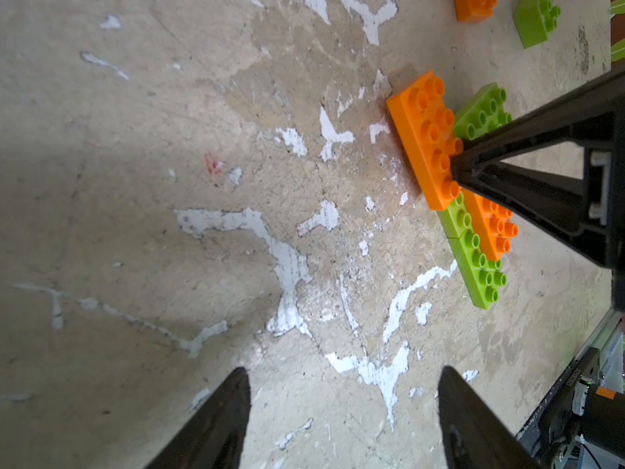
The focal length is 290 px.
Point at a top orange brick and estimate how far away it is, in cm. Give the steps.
Pixel: (424, 119)
Opposite edges: (411, 84), (455, 197)
Apparent size = √((455 − 411)² + (197 − 84)²) = 121 px
Real size ≈ 6.2 cm
Distance = focal length × real size / apparent size = 290 × 6.2 / 121 = 14.9 cm
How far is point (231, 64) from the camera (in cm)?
10.9
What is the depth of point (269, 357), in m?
0.12
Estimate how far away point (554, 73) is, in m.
0.31
